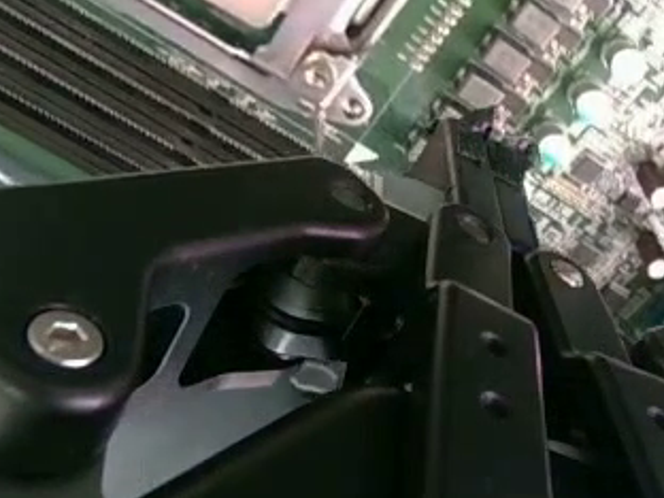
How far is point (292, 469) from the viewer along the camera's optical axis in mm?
78

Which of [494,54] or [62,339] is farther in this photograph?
[494,54]

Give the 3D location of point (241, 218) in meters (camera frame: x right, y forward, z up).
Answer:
(-0.010, 0.101, 0.004)

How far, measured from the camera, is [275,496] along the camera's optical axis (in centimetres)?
7.4

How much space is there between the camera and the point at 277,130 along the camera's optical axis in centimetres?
21.6

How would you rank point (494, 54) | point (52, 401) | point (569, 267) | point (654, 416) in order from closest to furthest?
point (52, 401) < point (654, 416) < point (569, 267) < point (494, 54)

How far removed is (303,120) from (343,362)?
109 mm

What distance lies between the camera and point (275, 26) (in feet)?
0.633

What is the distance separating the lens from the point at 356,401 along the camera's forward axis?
0.291 feet

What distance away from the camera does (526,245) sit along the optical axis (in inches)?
5.19

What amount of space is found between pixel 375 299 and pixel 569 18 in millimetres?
107

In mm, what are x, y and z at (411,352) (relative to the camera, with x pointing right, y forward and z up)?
(9, 98, -12)

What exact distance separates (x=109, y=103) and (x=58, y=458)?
0.154 meters

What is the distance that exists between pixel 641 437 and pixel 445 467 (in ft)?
0.087

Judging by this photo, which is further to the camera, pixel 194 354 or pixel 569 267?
pixel 569 267

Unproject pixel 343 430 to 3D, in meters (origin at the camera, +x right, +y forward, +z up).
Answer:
(0.001, 0.084, -0.018)

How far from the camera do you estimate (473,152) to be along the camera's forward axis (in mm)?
150

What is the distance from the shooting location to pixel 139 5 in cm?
19.9

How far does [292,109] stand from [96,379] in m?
0.146

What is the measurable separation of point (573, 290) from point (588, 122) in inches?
3.62

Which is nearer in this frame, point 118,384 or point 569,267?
point 118,384

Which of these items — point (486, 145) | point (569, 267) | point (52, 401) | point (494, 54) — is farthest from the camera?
point (494, 54)

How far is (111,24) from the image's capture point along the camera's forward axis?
0.204 meters
